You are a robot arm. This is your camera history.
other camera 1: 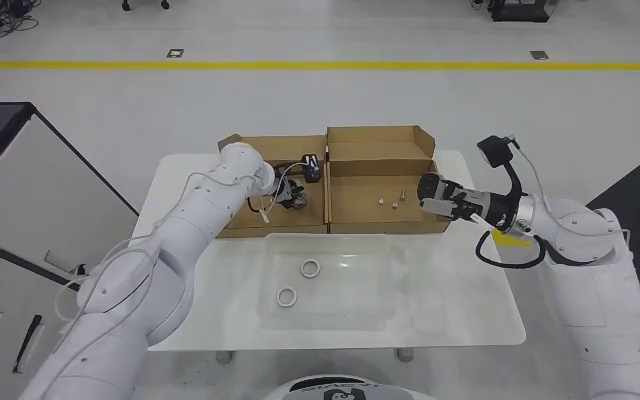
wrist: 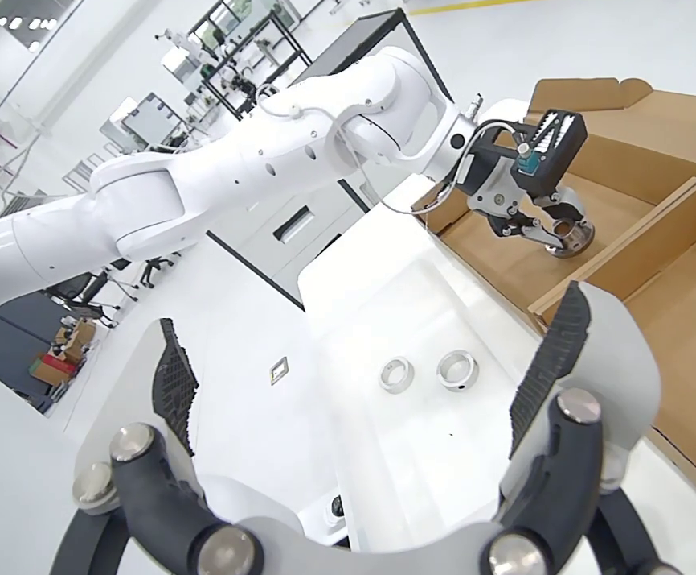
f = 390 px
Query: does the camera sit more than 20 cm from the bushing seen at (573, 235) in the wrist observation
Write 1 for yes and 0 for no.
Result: 1
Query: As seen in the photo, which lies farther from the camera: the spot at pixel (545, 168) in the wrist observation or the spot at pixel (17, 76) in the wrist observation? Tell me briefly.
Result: The spot at pixel (17, 76) in the wrist observation is the more distant one.
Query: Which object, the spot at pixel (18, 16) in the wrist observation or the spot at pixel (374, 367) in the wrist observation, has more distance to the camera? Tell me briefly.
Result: The spot at pixel (18, 16) in the wrist observation is deeper.
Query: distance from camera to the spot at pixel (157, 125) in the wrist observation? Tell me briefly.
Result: The spot at pixel (157, 125) in the wrist observation sits about 510 cm away.
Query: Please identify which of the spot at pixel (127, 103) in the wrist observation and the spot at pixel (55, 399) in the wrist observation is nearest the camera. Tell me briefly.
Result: The spot at pixel (55, 399) in the wrist observation, I think.
